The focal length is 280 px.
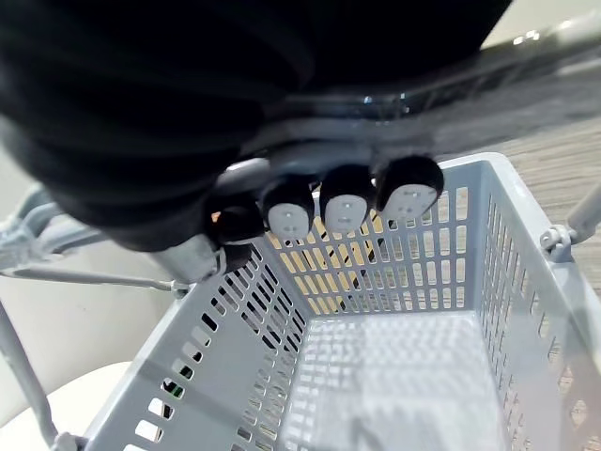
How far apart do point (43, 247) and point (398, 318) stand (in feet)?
1.152

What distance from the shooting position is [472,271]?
0.945 feet

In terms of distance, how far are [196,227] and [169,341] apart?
0.522 feet

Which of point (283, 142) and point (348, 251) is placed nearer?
point (283, 142)

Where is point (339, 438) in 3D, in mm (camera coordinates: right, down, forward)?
(48, 210, 294)

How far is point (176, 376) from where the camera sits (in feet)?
0.660

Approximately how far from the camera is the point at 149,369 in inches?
7.24

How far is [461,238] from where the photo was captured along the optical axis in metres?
0.267

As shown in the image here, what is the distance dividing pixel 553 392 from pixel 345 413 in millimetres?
236

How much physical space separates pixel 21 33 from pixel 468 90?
8.0 centimetres

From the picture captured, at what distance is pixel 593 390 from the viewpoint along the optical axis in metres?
0.090

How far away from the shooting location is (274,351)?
33.4cm

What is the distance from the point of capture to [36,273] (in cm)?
16.8

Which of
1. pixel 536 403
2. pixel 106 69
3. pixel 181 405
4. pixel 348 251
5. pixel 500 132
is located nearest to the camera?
pixel 106 69

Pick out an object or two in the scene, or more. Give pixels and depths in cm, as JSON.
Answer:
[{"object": "slotted wall", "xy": [376, 272], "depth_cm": 32.8}]

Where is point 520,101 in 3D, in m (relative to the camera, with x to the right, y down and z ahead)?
(0.051, -0.030, 0.063)

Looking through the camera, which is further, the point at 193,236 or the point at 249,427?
the point at 249,427

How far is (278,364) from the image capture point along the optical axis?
331mm
